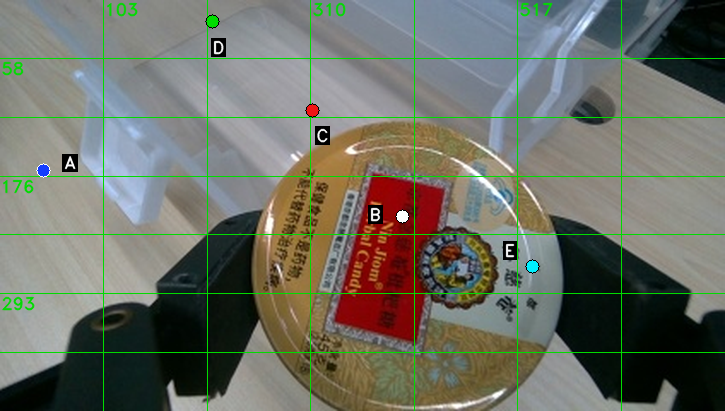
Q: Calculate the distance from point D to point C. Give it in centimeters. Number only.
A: 15.6
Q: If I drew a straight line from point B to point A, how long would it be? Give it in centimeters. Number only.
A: 32.1
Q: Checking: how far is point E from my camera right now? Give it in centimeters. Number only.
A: 7.1
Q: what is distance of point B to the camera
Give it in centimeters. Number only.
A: 7.2
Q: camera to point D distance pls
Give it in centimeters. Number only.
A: 36.4
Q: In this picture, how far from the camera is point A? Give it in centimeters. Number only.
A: 27.7
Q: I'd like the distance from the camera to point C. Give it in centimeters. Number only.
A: 30.9
